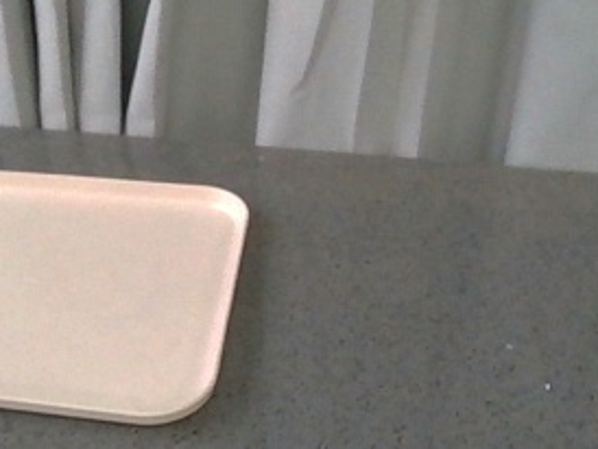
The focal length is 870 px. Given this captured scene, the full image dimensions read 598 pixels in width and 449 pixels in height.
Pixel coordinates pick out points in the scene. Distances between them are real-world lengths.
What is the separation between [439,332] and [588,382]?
0.080m

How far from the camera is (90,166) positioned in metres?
0.645

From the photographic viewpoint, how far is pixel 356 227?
0.591 m

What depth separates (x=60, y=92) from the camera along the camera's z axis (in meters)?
0.677

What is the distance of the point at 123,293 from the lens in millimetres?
511

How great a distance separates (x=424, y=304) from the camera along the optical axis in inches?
20.56

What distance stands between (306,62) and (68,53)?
0.609 ft

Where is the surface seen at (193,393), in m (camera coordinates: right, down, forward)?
(-0.055, 0.087, 0.442)

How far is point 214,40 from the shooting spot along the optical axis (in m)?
0.655

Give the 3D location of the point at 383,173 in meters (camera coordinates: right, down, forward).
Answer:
(0.061, -0.038, 0.661)

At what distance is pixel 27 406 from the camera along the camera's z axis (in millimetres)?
421

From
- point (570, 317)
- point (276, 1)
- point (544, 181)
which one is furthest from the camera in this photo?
point (544, 181)

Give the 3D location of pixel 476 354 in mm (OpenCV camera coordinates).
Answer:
(95, 71, 486)

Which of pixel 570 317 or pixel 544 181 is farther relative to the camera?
pixel 544 181

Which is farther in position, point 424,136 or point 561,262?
point 424,136

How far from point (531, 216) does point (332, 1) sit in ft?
0.659

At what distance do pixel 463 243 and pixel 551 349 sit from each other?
0.360 feet

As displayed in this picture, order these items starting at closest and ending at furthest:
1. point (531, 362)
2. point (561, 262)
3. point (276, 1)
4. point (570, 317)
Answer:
point (531, 362)
point (570, 317)
point (561, 262)
point (276, 1)

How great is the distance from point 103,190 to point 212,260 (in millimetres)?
109

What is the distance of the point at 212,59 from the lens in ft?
2.182

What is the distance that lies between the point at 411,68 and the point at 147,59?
0.194 metres

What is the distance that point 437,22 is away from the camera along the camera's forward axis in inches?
24.20

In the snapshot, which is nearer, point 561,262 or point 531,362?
point 531,362
